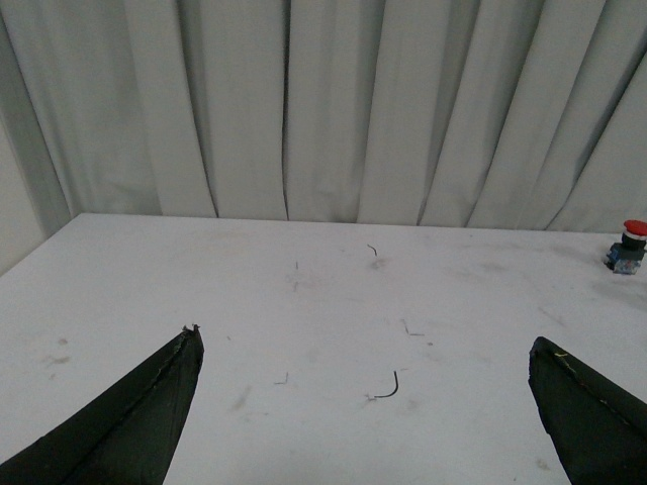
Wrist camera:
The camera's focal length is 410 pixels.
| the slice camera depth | not in this picture |
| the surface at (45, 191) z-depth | 62.5 cm |
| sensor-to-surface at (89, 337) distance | 45.3 cm |
